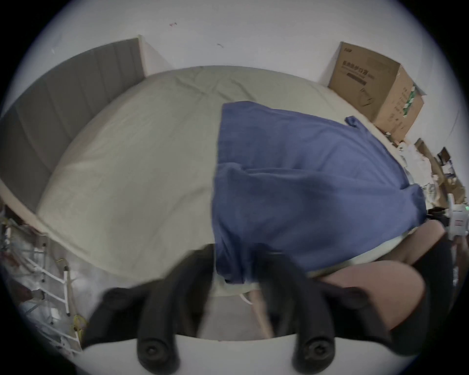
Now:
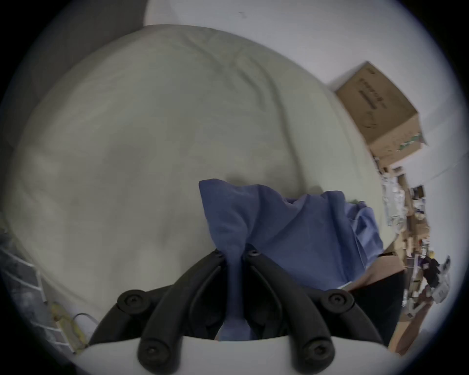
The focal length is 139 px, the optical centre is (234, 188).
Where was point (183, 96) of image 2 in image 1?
[173, 120]
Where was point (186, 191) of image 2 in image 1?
[172, 171]
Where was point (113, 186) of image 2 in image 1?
[127, 176]
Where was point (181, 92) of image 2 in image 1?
[172, 118]
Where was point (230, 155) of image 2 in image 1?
[205, 146]
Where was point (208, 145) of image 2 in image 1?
[189, 143]
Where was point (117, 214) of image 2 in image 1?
[127, 191]
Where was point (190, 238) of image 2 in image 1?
[170, 199]
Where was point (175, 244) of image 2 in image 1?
[160, 204]
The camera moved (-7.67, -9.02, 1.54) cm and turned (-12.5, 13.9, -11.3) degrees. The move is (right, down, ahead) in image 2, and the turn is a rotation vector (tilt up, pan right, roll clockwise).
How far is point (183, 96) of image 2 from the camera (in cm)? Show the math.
In image 1: (173, 120)
Lens distortion: too large to triangulate
Depth ≈ 17.9 cm
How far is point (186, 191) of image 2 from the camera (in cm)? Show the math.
In image 1: (172, 171)
Lens distortion: too large to triangulate
Depth ≈ 14.1 cm
